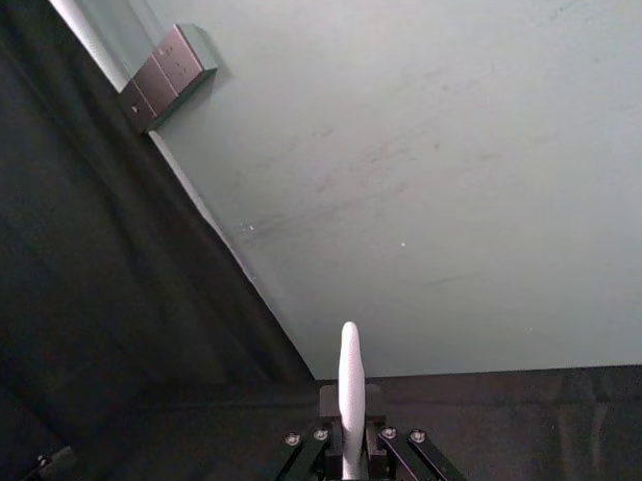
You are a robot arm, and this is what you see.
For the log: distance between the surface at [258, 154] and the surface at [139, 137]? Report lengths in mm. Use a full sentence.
A straight line from the surface at [258, 154] to the surface at [139, 137] would be 293 millimetres long.
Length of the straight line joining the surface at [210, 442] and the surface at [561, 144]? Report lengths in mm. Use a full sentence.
The direct distance between the surface at [210, 442] and the surface at [561, 144] works out to 620 millimetres.
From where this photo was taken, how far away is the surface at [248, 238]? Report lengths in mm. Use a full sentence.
Judging by eye, the surface at [248, 238] is 939 millimetres from the camera.
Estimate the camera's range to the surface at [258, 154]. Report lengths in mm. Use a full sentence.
From the lens, the surface at [258, 154] is about 804 millimetres away.
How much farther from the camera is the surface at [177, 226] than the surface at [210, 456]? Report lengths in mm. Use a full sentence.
Compared with the surface at [210, 456], the surface at [177, 226] is farther from the lens by 402 millimetres.
